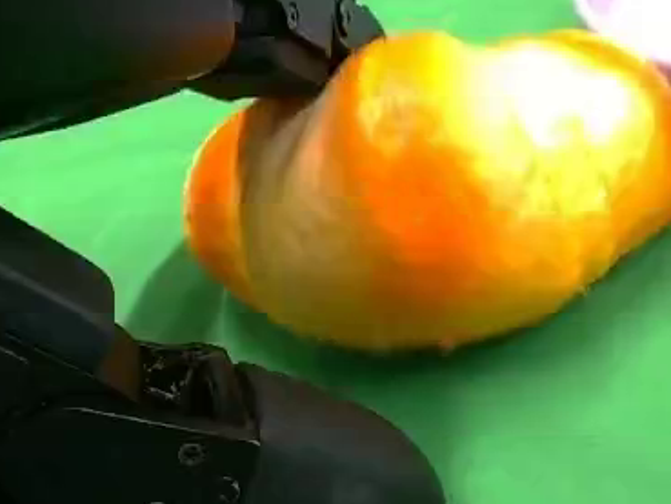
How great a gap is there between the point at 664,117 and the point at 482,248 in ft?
0.15

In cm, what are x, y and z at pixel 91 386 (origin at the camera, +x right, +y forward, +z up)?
(-2.8, 7.9, -1.5)

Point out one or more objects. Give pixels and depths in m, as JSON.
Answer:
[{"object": "loaf", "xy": [440, 193], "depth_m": 0.111}]

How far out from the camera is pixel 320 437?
0.09m

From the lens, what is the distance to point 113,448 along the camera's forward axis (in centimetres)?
7.9

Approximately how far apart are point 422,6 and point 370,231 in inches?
9.70

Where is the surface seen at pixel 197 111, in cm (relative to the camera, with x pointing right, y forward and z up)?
(-5.8, 29.6, 5.9)

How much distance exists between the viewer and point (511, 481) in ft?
0.37

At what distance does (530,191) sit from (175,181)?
6.01 inches

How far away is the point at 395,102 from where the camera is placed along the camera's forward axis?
0.11m

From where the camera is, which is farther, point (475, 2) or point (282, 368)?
point (475, 2)

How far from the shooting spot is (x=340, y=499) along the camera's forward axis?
9.0 centimetres

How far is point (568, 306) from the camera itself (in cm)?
14.1

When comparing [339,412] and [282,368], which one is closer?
[339,412]

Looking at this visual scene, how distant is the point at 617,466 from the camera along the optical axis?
11.0cm

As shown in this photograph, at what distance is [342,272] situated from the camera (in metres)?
0.12

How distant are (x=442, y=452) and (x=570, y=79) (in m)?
0.07

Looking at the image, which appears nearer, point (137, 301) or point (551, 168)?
point (551, 168)
